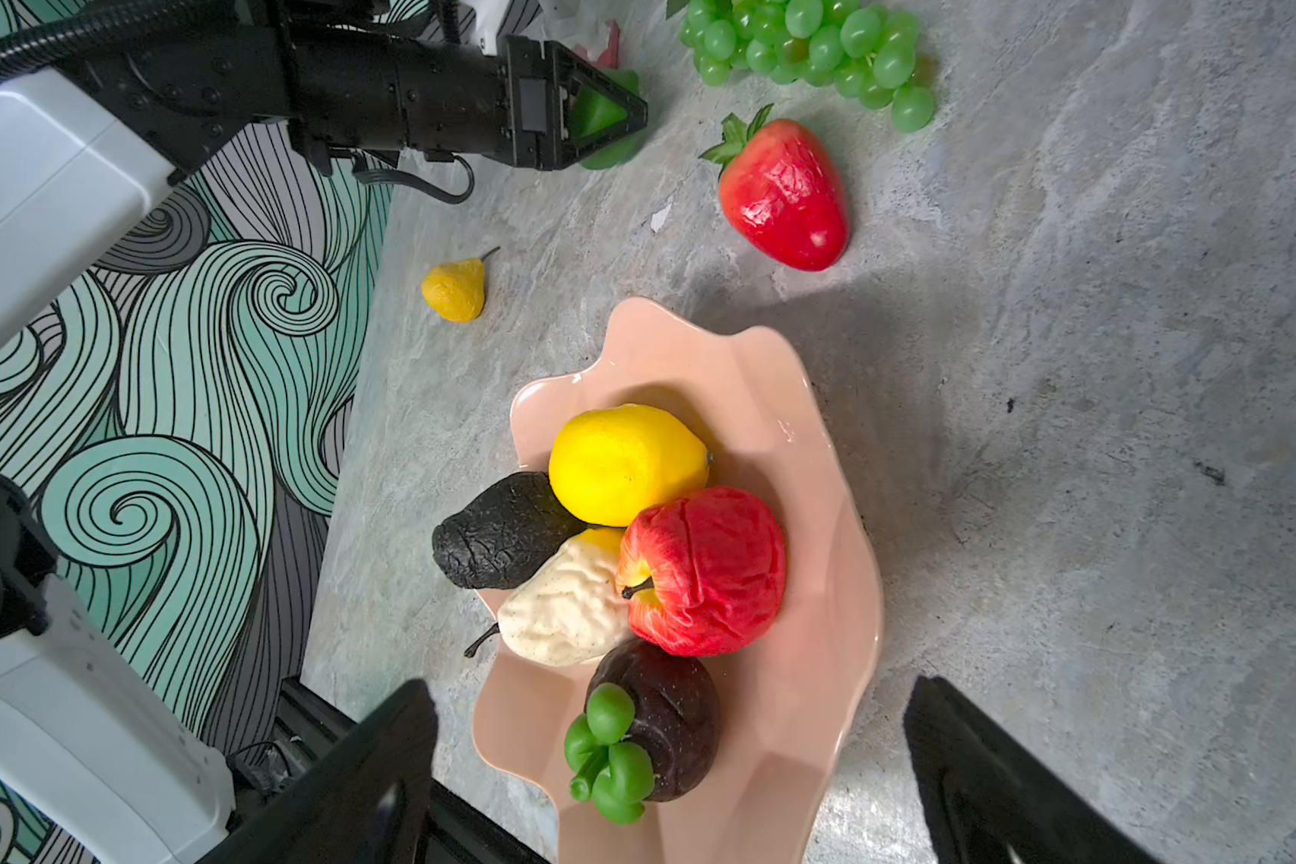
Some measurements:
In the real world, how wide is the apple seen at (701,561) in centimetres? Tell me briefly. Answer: Somewhere near 7 centimetres.
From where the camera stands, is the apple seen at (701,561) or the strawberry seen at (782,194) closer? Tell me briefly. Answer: That's the apple.
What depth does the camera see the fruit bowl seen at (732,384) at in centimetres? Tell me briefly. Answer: The camera is 25 centimetres from the fruit bowl seen at (732,384).
